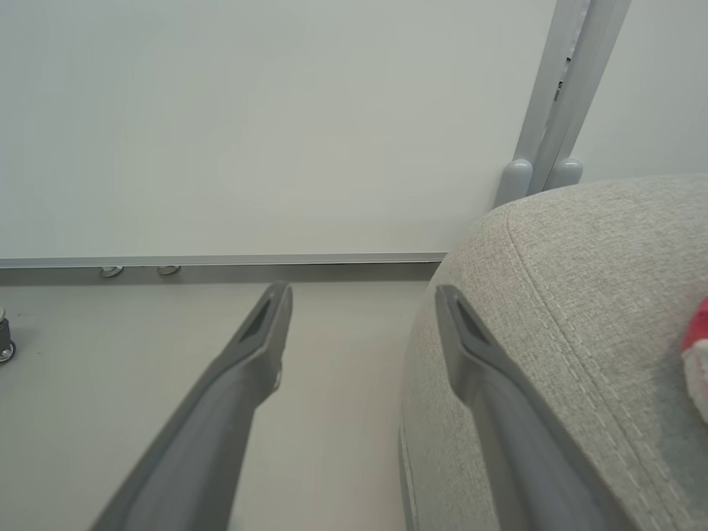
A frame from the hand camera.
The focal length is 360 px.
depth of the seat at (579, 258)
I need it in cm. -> 17.2 centimeters
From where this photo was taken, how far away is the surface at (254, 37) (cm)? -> 37.6 centimeters
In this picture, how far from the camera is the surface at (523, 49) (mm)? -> 392 millimeters
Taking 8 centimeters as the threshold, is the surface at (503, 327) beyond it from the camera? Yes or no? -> Yes
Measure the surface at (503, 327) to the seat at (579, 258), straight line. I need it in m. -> 0.049 meters
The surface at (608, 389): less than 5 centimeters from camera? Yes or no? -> No
